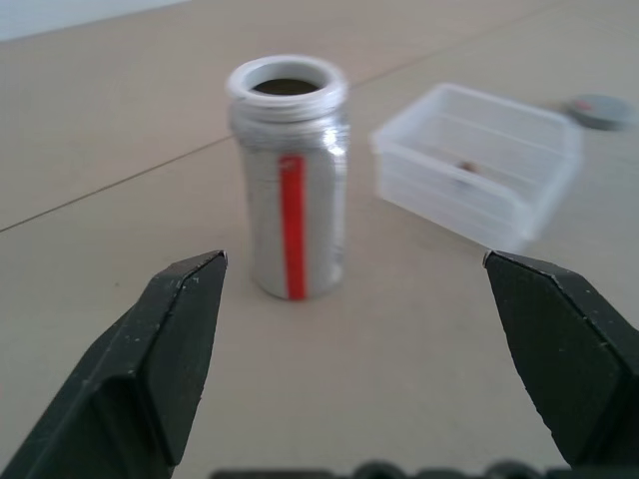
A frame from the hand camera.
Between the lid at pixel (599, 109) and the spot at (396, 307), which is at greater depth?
the lid at pixel (599, 109)
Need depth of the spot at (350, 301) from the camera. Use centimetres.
20.9 centimeters
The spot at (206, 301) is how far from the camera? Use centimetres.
8.3 centimeters
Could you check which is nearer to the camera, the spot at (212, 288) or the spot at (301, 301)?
the spot at (212, 288)
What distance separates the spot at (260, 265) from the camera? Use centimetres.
20.5 centimeters
